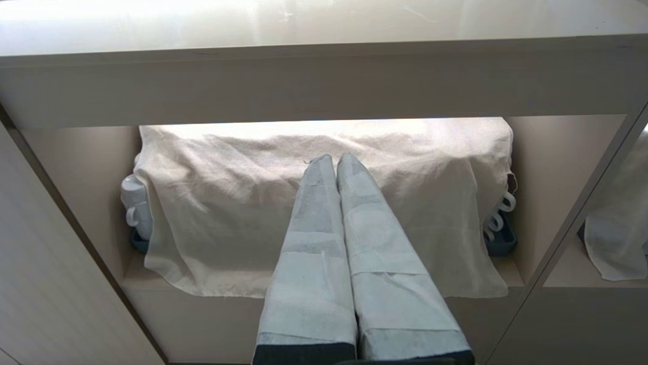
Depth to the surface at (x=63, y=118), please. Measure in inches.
Roughly 20.2 in.
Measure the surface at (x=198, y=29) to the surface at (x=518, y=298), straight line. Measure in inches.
Estimated: 29.9 in.
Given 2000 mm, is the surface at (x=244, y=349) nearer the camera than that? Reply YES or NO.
YES
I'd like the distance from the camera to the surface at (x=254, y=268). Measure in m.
I'd say 0.799 m.
